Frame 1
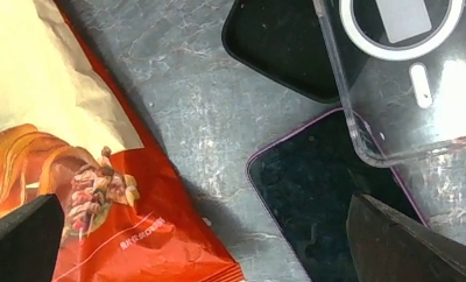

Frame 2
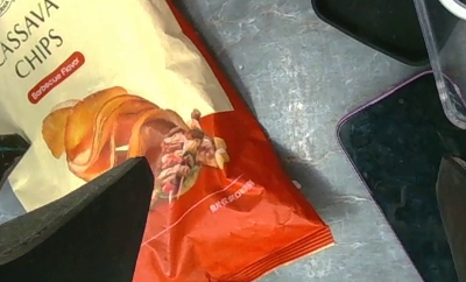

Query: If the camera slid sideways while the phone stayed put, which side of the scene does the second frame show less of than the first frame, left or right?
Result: right
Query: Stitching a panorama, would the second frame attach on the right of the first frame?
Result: no
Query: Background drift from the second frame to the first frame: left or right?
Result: left
